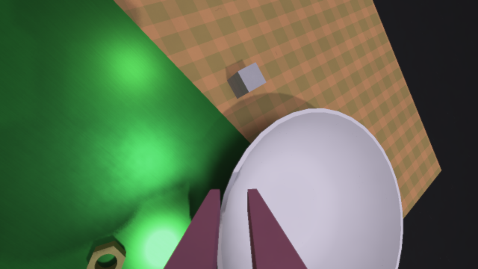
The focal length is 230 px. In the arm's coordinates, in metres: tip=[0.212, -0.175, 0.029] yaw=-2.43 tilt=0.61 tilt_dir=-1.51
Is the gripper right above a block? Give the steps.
Block: at (246, 80)
Spot straight below the gripper: (227, 196)
Offset right in the image ~ 0.028 m
Offset up in the image ~ 0.085 m
Image right, in the arm's axes = (cos(yaw), sin(yaw)) = (cos(-2.43), sin(-2.43)) = (-0.757, -0.653)
Image up, in the arm's axes = (-sin(yaw), cos(yaw)) = (0.653, -0.757)
Move = offset right * image right + offset up * image up = 0.028 * (-0.757, -0.653) + 0.085 * (0.653, -0.757) = (0.034, -0.083) m
Goal = tip + move = (0.212, -0.175) + (0.034, -0.083) = (0.246, -0.258) m
Distance to move = sqrt(0.034**2 + (-0.083)**2) = 0.090 m
Lined up (within 0.02 m)? 0.090 >= 0.02, so no
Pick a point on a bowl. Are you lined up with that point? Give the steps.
Bowl: at (317, 194)
Spot straight below the gripper: (227, 196)
Offset right in the image ~ 0.116 m
Offset up in the image ~ -0.016 m
Image right, in the arm's axes = (cos(yaw), sin(yaw)) = (cos(-2.43), sin(-2.43)) = (-0.757, -0.653)
Image up, in the arm's axes = (-sin(yaw), cos(yaw)) = (0.653, -0.757)
Move = offset right * image right + offset up * image up = 0.116 * (-0.757, -0.653) + (-0.016) * (0.653, -0.757) = (-0.098, -0.064) m
Goal = tip + move = (0.212, -0.175) + (-0.098, -0.064) = (0.114, -0.239) m
Distance to move = sqrt((-0.098)**2 + (-0.064)**2) = 0.117 m
Lined up (within 0.02 m)? 0.117 >= 0.02, so no
